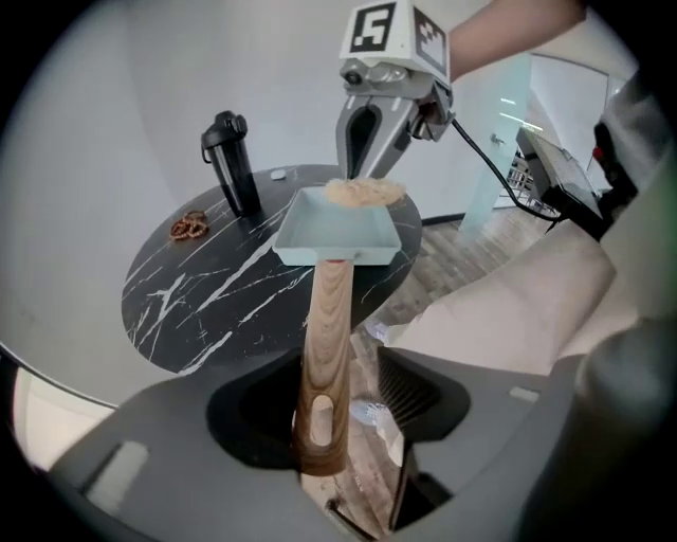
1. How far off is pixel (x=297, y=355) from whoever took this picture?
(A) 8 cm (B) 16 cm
(A) 8 cm
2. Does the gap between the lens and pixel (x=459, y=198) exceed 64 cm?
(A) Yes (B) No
(A) Yes
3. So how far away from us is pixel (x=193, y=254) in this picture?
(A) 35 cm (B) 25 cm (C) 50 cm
(B) 25 cm
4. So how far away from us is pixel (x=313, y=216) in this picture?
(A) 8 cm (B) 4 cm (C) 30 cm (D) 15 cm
(C) 30 cm
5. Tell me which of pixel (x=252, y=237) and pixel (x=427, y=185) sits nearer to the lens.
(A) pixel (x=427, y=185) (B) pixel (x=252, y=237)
(B) pixel (x=252, y=237)
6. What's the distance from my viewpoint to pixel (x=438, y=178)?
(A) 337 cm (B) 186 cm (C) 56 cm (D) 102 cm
(D) 102 cm
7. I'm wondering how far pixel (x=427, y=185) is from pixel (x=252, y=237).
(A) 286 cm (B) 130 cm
(B) 130 cm
